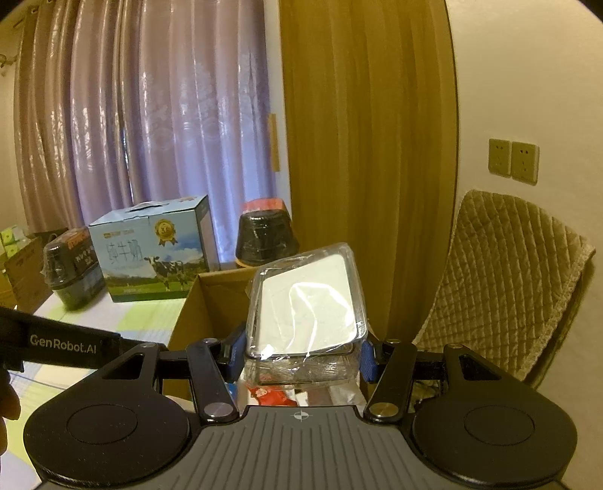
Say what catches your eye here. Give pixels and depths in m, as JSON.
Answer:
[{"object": "white square insert", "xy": [306, 302], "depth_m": 0.135}]

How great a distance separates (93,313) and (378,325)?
86.3 centimetres

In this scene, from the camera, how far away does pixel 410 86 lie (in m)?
0.61

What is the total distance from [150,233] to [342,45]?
635 mm

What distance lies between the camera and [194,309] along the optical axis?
0.38 m

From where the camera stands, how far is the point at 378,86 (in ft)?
1.99

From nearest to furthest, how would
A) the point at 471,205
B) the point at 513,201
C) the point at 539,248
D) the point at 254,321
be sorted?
the point at 254,321
the point at 539,248
the point at 513,201
the point at 471,205

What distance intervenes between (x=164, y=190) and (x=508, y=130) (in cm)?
155.4

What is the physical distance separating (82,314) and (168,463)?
28.22 inches

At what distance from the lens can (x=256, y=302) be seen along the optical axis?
5.72 inches

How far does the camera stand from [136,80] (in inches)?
44.32

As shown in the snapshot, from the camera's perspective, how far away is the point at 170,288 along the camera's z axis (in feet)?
1.91

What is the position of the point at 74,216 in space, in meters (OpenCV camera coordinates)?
(-1.365, -0.266, 1.292)

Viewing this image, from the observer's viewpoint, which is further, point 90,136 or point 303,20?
point 90,136

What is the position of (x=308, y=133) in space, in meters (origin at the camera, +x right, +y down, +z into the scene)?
(0.020, -0.311, 0.643)

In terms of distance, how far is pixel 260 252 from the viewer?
51.5cm

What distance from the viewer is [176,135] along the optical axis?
1.30 meters

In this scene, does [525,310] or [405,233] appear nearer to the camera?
[525,310]
